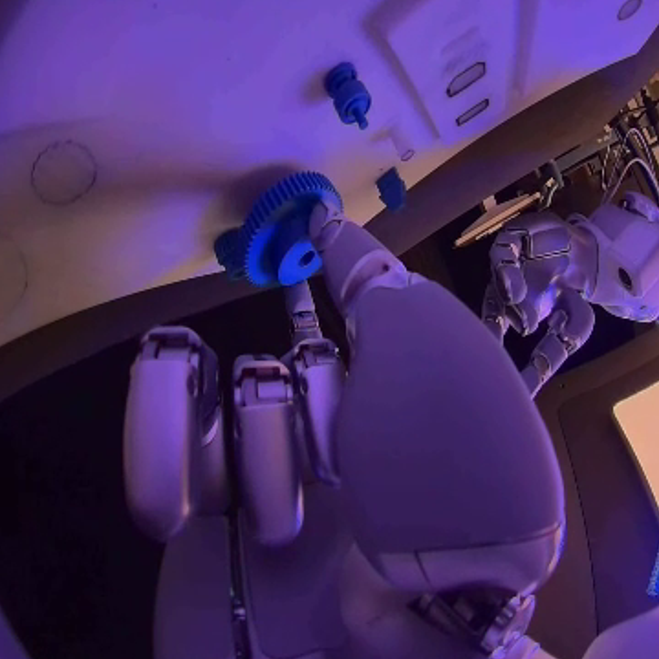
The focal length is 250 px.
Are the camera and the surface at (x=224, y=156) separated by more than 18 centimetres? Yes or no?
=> no
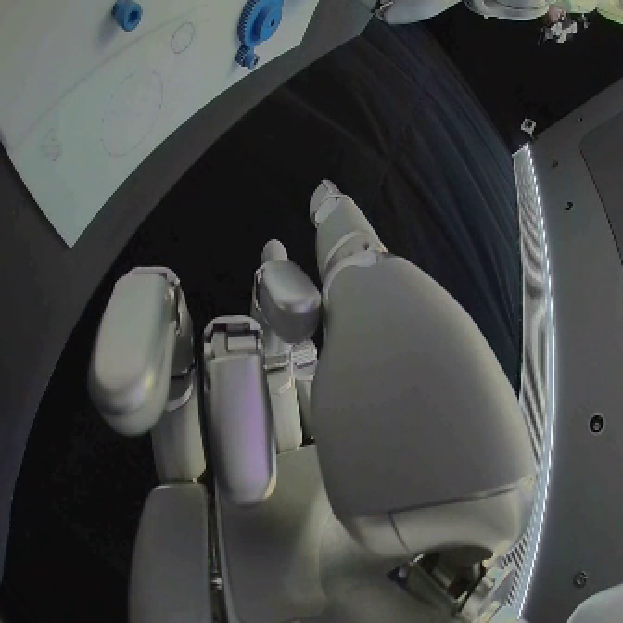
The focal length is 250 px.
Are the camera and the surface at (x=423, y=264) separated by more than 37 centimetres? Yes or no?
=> yes
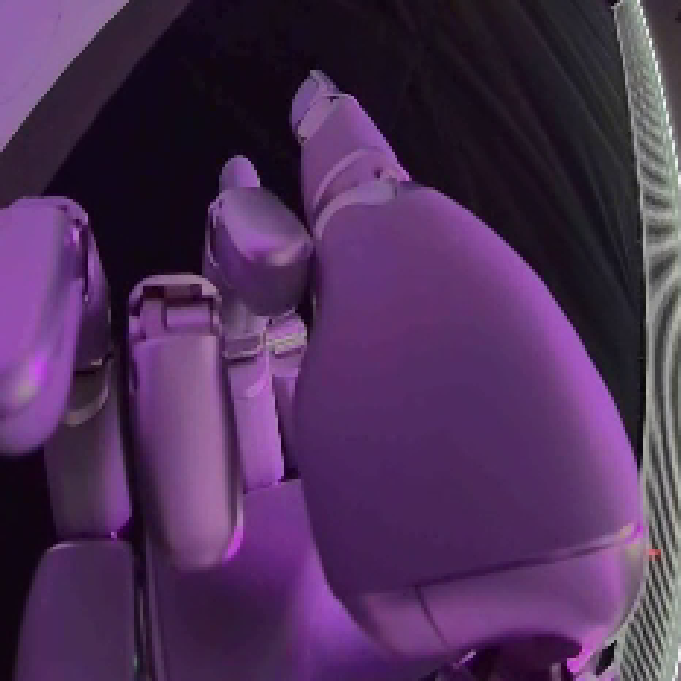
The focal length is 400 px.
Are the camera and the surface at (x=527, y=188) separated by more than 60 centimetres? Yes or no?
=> yes
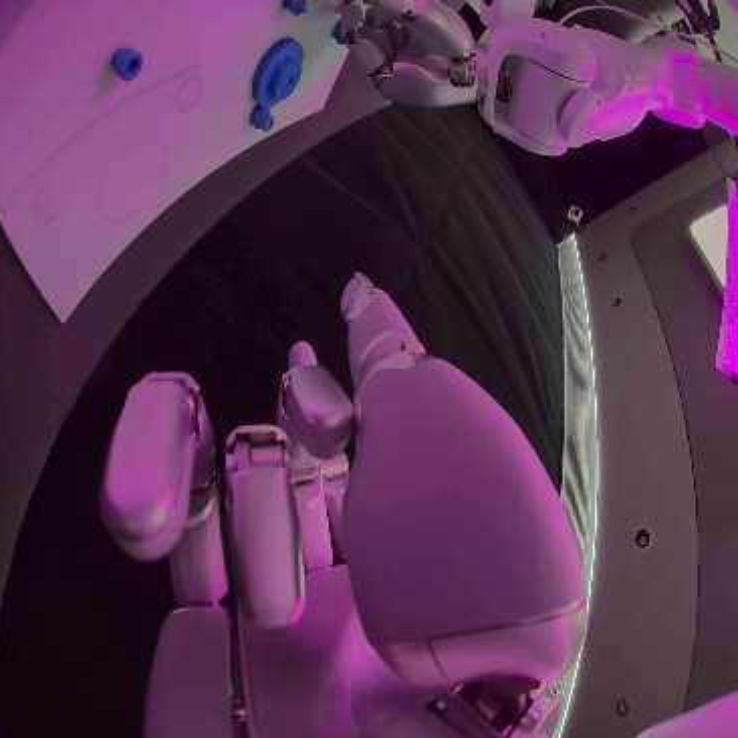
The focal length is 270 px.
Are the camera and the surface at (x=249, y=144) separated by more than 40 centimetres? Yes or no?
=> no
